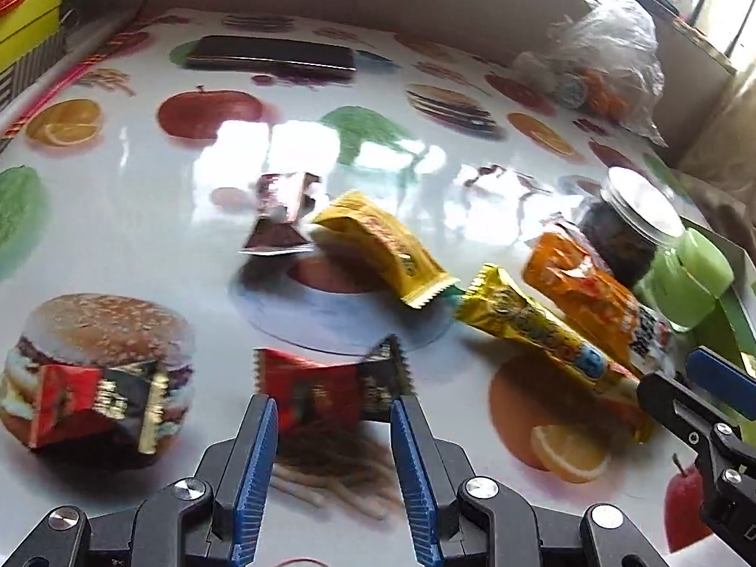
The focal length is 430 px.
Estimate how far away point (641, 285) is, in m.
0.262
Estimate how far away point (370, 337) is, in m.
0.197
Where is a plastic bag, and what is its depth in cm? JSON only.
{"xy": [600, 65], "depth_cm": 41.3}
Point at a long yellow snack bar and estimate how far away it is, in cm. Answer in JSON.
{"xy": [388, 246], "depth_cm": 20.7}
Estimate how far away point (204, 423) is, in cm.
16.1
